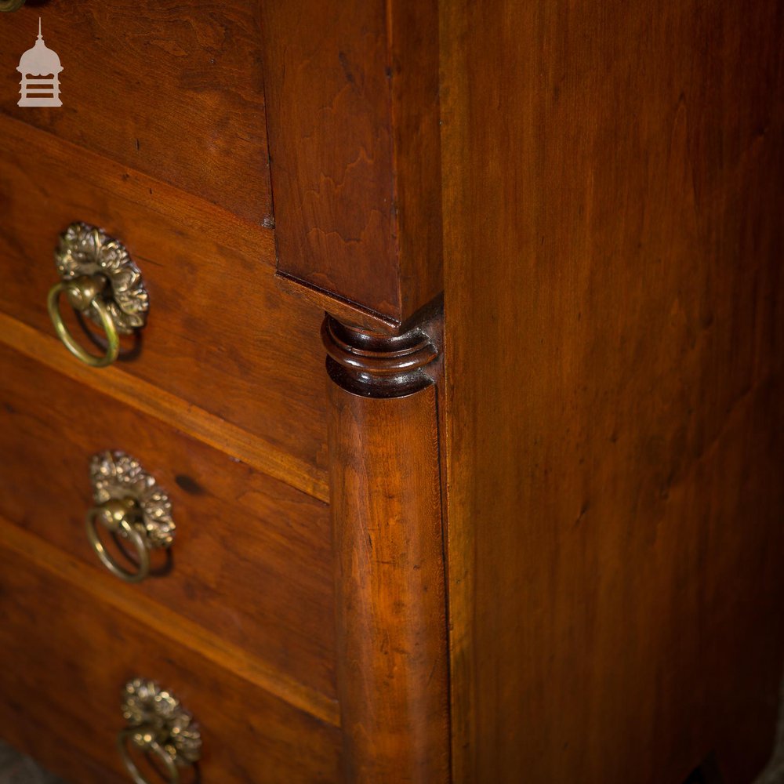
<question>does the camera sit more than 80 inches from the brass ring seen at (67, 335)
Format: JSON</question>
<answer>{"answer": false}</answer>
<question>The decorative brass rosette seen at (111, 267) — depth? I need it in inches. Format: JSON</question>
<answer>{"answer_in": 44.7}</answer>
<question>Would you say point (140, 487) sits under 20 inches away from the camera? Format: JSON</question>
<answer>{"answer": false}</answer>
